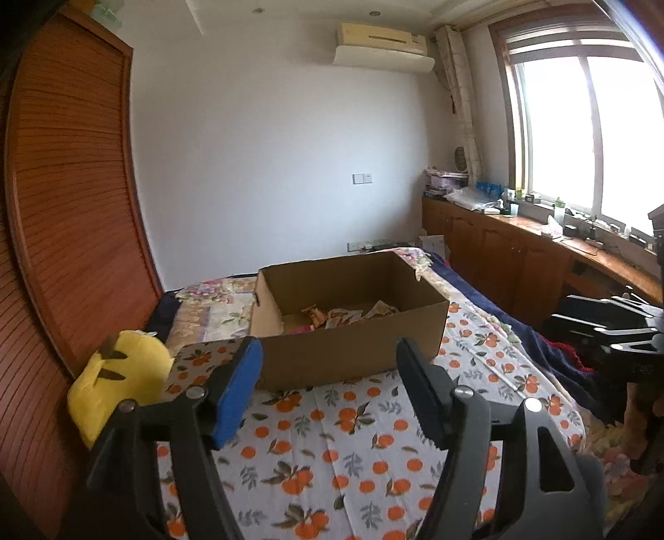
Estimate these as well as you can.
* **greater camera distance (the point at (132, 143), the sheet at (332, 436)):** point at (132, 143)
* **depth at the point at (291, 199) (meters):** 2.01
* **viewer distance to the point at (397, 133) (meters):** 1.96
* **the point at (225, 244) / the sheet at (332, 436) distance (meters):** 2.00
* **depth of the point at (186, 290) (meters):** 1.21
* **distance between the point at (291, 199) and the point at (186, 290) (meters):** 1.16
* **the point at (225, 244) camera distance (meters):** 2.03
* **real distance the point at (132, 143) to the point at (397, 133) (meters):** 2.33
